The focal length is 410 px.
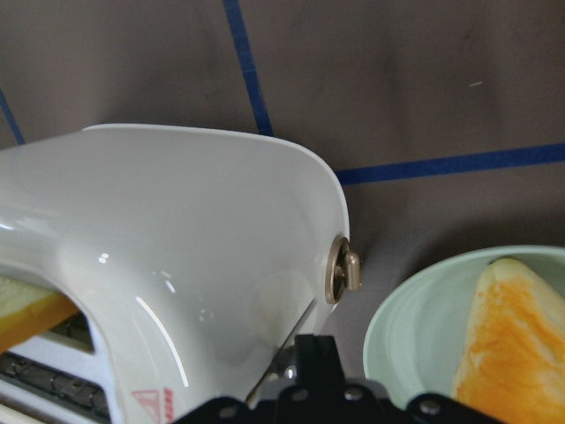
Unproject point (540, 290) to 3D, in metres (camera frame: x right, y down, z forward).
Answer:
(0.137, 0.042, 0.219)

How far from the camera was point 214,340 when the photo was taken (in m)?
0.138

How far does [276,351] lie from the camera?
16.6cm

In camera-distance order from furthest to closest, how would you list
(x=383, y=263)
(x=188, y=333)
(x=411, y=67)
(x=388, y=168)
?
(x=383, y=263) > (x=388, y=168) > (x=411, y=67) > (x=188, y=333)

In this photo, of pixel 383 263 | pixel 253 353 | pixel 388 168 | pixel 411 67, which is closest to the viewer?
pixel 253 353

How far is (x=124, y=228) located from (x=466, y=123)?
18.1 cm

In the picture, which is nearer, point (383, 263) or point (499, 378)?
point (499, 378)

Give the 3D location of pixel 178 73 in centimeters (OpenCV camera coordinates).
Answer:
(-7.1, -9.4, 27.8)

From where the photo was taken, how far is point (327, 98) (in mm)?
245

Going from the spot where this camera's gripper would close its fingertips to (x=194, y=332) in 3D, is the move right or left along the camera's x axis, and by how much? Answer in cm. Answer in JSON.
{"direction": "left", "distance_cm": 4.0}

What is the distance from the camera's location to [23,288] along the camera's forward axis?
0.160 meters

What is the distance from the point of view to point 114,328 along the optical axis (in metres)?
0.141

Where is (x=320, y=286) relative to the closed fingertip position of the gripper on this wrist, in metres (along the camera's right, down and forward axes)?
(0.007, -0.019, 0.050)

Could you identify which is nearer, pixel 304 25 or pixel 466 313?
pixel 304 25

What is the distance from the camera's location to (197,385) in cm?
13.5

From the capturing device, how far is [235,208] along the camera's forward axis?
0.175 meters

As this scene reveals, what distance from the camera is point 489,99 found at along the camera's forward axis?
0.213m

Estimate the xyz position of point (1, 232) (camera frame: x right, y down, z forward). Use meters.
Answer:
(-0.106, 0.008, 0.153)

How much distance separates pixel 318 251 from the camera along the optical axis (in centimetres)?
20.9

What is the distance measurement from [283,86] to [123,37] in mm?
122

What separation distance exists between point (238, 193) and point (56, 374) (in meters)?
0.134

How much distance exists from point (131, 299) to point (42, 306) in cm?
4.9

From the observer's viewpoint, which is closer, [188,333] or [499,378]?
[188,333]

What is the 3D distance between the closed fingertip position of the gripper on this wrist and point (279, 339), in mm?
17

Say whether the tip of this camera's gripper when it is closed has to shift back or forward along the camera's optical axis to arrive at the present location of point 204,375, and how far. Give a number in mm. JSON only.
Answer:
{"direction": "back", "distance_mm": 26}

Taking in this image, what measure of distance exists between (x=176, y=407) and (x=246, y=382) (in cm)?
2.6

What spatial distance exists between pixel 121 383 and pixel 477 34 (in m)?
0.224
